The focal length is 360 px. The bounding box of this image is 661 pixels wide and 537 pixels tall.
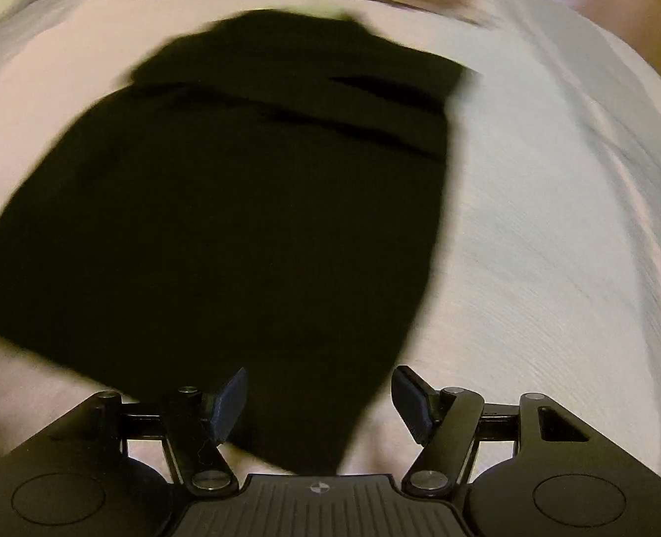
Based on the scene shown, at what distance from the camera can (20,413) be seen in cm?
16.1

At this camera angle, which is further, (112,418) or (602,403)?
(602,403)

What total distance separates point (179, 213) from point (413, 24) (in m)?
0.539

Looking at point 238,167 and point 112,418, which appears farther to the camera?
point 238,167

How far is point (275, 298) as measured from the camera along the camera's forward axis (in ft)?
0.704

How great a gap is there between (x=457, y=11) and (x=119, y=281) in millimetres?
748

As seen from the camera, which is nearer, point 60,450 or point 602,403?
point 60,450

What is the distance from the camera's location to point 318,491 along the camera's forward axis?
0.056m

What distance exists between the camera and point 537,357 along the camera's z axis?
8.27 inches

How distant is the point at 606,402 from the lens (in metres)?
0.195

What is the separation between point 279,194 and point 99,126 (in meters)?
0.204

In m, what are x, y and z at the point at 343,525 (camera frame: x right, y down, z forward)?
(0.003, 0.040, 0.048)

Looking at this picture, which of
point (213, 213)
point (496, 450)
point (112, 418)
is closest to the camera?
point (112, 418)

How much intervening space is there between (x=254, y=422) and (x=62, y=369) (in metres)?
0.129

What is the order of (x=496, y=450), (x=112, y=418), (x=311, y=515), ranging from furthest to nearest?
(x=496, y=450) > (x=112, y=418) > (x=311, y=515)

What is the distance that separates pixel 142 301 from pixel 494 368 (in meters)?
0.221

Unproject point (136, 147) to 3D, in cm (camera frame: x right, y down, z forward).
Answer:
(-16.1, -10.3, 26.7)

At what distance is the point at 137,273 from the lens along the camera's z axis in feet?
0.697

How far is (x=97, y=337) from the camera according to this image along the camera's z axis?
191mm

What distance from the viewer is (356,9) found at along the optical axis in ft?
1.761

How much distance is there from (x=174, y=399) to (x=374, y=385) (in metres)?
0.132

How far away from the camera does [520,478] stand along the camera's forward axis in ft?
0.178

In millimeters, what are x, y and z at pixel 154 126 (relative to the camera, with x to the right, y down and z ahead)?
(-153, -127, 280)
